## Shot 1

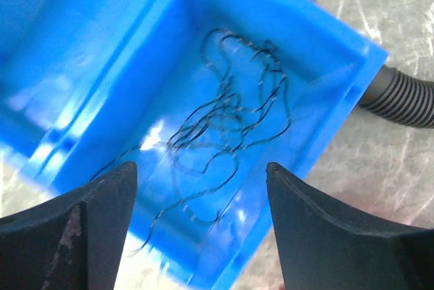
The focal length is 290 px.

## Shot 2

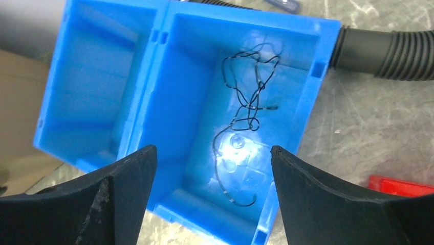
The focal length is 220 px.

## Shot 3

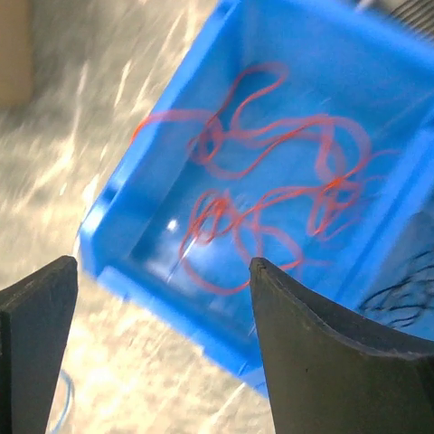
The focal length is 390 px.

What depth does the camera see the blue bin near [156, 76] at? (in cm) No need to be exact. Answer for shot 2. 21 cm
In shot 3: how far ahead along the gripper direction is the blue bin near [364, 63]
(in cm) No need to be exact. 16 cm
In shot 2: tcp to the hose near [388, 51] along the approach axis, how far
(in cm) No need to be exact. 10 cm
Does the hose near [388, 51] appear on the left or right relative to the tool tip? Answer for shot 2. right
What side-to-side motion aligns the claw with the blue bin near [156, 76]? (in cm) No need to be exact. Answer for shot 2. 6 cm to the left
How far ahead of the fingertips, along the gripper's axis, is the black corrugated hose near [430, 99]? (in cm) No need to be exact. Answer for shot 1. 11 cm
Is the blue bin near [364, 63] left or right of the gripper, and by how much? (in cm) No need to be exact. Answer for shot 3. 13 cm to the right
